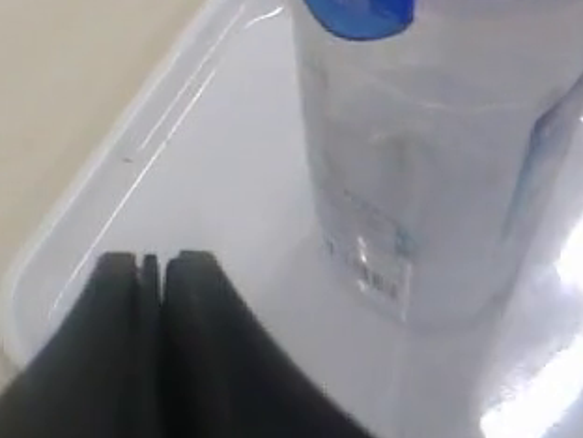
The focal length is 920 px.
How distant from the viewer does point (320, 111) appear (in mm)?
233

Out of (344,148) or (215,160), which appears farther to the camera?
(215,160)

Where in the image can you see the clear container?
(453, 160)

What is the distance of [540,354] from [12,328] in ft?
0.56

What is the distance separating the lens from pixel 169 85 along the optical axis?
361mm

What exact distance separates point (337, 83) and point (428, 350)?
12.3 cm

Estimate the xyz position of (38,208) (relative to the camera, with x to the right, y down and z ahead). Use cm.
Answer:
(-9.6, -0.3, 34.2)

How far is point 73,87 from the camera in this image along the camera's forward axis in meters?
0.37

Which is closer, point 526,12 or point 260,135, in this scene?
point 526,12

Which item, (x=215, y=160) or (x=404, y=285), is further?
(x=215, y=160)

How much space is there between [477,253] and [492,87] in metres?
0.08

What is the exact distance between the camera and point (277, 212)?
0.34 m

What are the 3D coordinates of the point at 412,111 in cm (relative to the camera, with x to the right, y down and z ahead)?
(2.7, -2.4, 20.8)

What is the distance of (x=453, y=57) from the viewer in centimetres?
18.7

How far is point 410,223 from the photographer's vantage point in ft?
0.82

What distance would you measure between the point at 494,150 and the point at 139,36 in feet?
0.69

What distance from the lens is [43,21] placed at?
39.2 cm

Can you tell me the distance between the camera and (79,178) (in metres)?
0.34

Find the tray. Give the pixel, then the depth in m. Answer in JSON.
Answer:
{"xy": [137, 195], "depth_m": 0.343}
